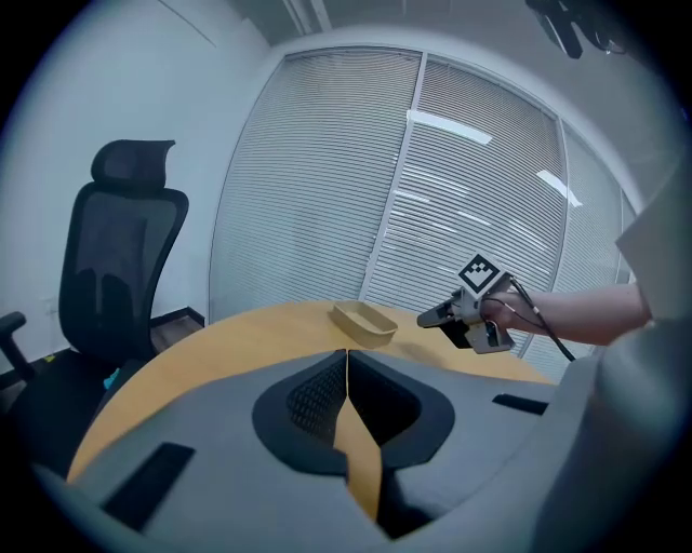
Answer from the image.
Estimate the distance that separates point (271, 202) and point (464, 202). Report lengths in cm.
=> ~103.7 centimeters
Estimate the distance that separates point (265, 252) and point (234, 143). Report lengths in cm.
=> ~86.8 centimeters
Estimate the distance that separates point (340, 245) and point (354, 250). Report lengths in cm.
=> ~7.5 centimeters
Please report the distance between the lens and point (234, 143). Report lengths in cm.
=> ~82.7 centimeters
Point (464, 202) is how far from the camera? Report lengths in cm.
=> ~67.0 centimeters
What's the depth of point (354, 250) in this frame? Report lengths in cm.
=> ~80.6 centimeters
Point (340, 245) is how far from the camera? Report lengths in cm.
=> ~81.7 centimeters
